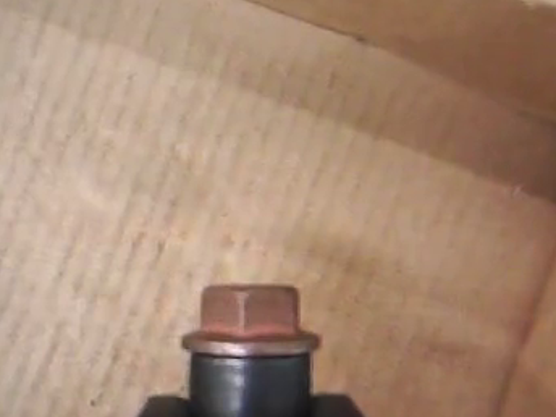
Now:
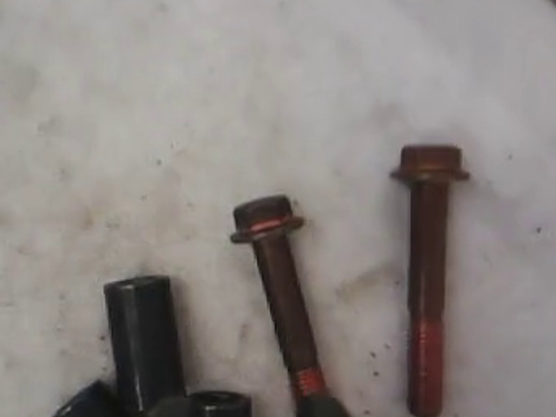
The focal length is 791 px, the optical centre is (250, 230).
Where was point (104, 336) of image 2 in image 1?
out of view
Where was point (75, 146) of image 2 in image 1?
out of view
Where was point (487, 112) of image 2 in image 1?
out of view
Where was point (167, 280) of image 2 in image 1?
out of view
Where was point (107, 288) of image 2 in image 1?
out of view
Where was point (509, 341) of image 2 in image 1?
out of view
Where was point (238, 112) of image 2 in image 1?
out of view
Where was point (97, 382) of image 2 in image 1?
out of view
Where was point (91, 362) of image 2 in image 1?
out of view
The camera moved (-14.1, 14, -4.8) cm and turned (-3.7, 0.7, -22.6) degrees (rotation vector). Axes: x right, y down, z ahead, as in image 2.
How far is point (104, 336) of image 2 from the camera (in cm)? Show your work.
Same point in image 1: out of view, so can't triangulate
Depth by eye ≈ 22.0 cm
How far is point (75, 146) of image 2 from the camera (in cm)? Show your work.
Same point in image 1: out of view, so can't triangulate
Depth by eye ≈ 21.9 cm
